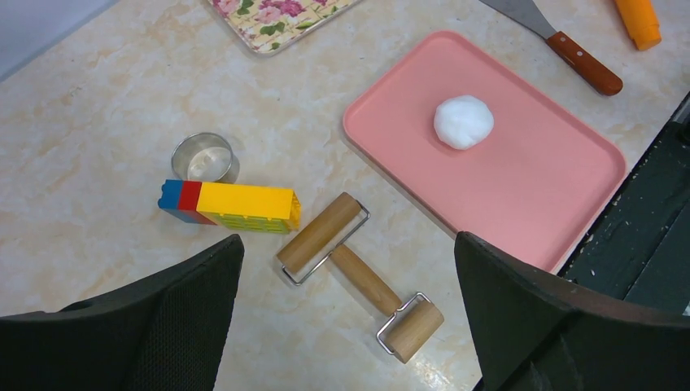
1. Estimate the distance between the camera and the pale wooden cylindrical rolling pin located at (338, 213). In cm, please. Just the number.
39.1
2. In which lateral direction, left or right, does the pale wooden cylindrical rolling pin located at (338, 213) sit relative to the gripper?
left
